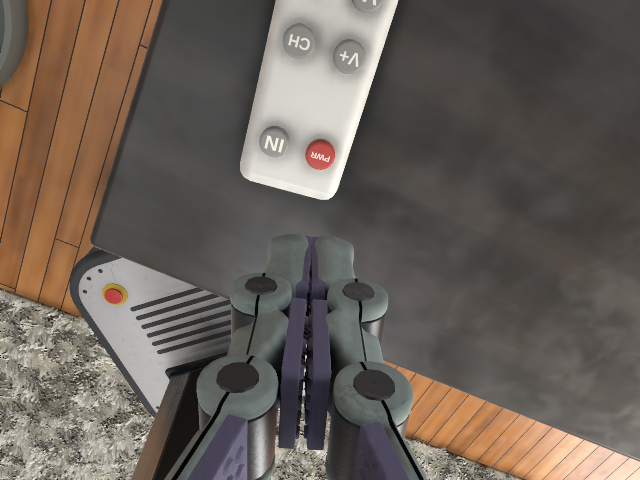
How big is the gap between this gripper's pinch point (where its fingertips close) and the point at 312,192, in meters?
0.111

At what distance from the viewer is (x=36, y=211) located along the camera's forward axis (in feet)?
3.691

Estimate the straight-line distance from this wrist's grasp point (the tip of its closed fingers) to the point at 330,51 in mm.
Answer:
122

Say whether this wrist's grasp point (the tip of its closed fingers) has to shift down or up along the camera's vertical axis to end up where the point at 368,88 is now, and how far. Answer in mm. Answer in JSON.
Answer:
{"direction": "up", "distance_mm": 84}

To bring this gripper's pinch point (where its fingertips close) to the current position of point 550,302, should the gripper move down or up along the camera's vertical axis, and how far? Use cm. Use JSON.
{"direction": "down", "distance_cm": 2.1}

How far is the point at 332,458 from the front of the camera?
0.096 metres

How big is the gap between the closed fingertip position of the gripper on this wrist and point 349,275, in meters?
0.016

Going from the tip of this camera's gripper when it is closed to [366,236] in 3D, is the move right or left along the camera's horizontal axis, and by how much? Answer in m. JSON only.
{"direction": "right", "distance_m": 0.029}

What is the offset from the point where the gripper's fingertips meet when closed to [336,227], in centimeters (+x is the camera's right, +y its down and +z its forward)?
(1.2, -2.3, 13.4)

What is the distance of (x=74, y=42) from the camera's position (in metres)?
0.961

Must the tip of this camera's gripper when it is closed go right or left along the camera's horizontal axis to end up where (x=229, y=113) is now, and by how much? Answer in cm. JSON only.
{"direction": "left", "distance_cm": 4.2}

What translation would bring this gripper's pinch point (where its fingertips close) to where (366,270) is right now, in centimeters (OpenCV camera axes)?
(3.0, 0.2, 14.6)

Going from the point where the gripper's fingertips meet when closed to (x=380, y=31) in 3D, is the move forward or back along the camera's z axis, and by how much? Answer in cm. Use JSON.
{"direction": "forward", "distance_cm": 7.0}

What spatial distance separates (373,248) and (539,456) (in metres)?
1.499

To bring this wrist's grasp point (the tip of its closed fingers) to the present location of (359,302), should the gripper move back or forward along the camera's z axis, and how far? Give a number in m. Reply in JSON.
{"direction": "back", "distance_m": 0.023}

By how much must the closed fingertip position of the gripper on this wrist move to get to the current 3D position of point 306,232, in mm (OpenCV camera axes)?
(-4, -20, 135)

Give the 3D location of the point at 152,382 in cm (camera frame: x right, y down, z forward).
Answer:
(-34.9, 29.7, 102.9)

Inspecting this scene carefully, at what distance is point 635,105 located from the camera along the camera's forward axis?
0.792ft

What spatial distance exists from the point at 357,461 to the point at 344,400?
11mm

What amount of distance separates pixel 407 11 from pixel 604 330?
0.223m
